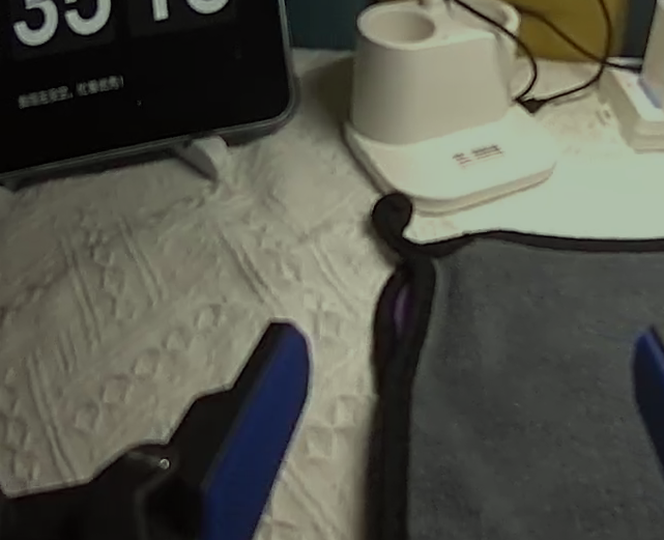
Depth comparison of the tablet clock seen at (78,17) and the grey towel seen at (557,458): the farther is the tablet clock.
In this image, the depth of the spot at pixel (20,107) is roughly 12 in.
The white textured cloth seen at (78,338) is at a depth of 10 in.
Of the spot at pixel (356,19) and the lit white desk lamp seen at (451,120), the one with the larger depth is the spot at pixel (356,19).
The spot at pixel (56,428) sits 9 in from the camera.
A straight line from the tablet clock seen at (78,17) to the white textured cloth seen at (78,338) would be 7 in long.
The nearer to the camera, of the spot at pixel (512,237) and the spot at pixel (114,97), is the spot at pixel (512,237).
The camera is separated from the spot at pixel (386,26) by 12 in.
